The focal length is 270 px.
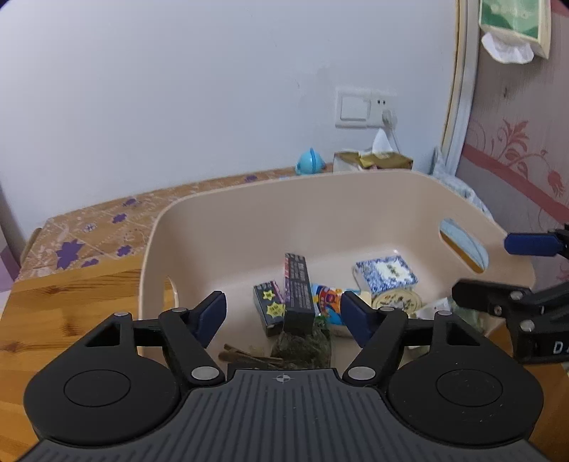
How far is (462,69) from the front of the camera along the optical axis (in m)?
0.512

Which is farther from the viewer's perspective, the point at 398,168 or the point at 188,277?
the point at 398,168

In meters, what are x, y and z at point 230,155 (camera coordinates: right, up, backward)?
(-0.107, 0.157, -0.512)

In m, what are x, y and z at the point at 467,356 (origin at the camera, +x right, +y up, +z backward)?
(0.054, -0.036, -0.058)

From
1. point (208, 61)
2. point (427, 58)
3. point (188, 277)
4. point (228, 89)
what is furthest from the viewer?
point (427, 58)

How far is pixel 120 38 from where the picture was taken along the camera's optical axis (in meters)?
0.298

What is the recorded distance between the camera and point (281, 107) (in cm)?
48.7

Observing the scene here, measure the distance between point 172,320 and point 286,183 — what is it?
0.581 feet

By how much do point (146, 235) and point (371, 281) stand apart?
0.329 metres

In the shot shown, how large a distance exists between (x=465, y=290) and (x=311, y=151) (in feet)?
1.234

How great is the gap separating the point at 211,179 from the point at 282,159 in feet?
0.511

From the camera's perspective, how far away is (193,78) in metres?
0.397

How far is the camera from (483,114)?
526mm

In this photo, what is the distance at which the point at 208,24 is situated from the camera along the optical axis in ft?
1.124

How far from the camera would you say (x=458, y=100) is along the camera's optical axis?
57.2cm

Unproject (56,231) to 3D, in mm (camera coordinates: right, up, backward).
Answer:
(-447, 2, -380)

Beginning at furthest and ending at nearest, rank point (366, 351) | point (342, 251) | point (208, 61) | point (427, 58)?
point (427, 58)
point (208, 61)
point (342, 251)
point (366, 351)

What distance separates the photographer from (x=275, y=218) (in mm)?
259

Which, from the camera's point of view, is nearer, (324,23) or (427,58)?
(324,23)

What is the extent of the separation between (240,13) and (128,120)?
0.926 ft

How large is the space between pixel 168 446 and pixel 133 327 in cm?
6.1

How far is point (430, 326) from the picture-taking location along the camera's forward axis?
0.084 meters

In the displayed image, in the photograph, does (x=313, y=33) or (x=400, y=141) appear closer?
(x=313, y=33)
